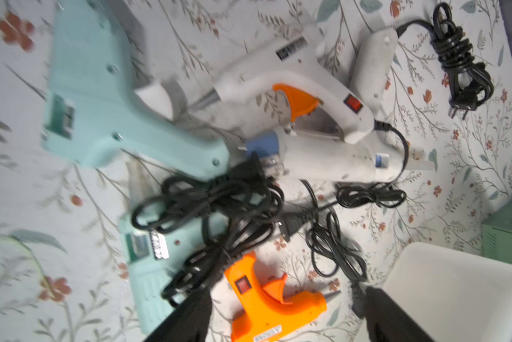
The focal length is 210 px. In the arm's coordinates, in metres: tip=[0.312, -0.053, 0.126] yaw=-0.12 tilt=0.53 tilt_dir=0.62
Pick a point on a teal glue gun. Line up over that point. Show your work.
Teal glue gun: pixel (99, 120)
Spot straight below the gripper: (248, 242)
Gap right in the image ≈ -0.091 m
Gap up in the image ≈ 0.084 m
Image right, in the arm's axes = (cos(yaw), sin(yaw)) = (cos(-0.12), sin(-0.12)) = (0.993, -0.120)
Image up, in the arm's axes = (-sin(yaw), cos(yaw)) = (0.120, 0.993)
Move = gap right × image right + gap up × image up = -0.091 × (0.993, -0.120) + 0.084 × (0.120, 0.993) = (-0.080, 0.094) m
New position = tip + move = (0.312, -0.053) + (-0.080, 0.094) = (0.232, 0.041) m
Length of the move = √((-0.080)² + 0.094²) = 0.123 m
Lined up already (within 0.02 m)? 0.123 ≥ 0.02, so no
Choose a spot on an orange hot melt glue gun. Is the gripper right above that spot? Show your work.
Orange hot melt glue gun: pixel (276, 316)
Spot straight below the gripper: (248, 242)
Gap right in the image ≈ 0.030 m
Gap up in the image ≈ -0.081 m
Image right, in the arm's axes = (cos(yaw), sin(yaw)) = (cos(-0.12), sin(-0.12)) = (0.993, -0.120)
Image up, in the arm's axes = (-sin(yaw), cos(yaw)) = (0.120, 0.993)
Move = gap right × image right + gap up × image up = 0.030 × (0.993, -0.120) + (-0.081) × (0.120, 0.993) = (0.020, -0.084) m
New position = tip + move = (0.312, -0.053) + (0.020, -0.084) = (0.332, -0.137) m
Length of the move = √(0.020² + (-0.084)²) = 0.086 m
Lined up (within 0.02 m)? 0.086 ≥ 0.02, so no
